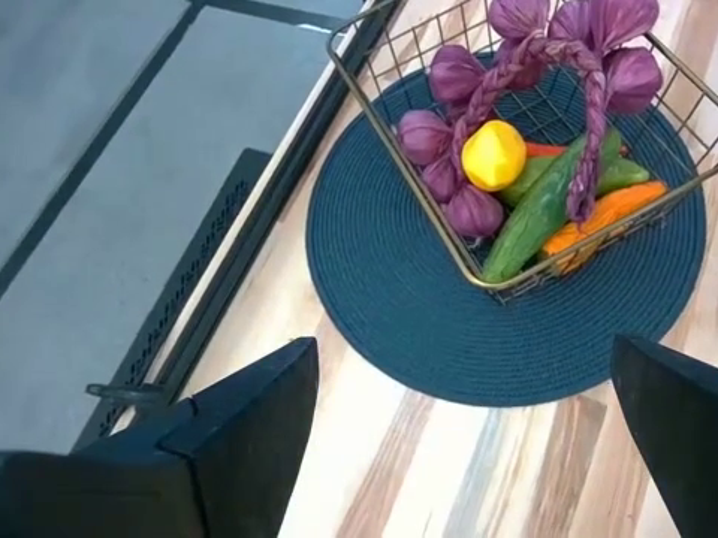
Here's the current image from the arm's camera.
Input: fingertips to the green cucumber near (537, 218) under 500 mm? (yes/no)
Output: yes
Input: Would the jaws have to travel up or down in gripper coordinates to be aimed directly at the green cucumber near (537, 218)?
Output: down
